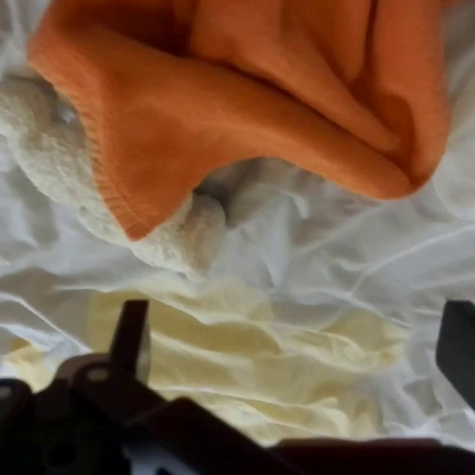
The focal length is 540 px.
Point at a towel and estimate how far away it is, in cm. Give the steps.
Position in the image: (156, 121)
Edges: (79, 118), (450, 118)
Size in pixels = 450 − 79 = 371 px
Actual size ≈ 21.7 cm
Distance from the camera = focal length × actual size ÷ size in pixels = 540 × 21.7 ÷ 371 = 31.6 cm
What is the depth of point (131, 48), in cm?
26.4
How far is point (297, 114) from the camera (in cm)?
30.7
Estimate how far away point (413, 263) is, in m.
0.477
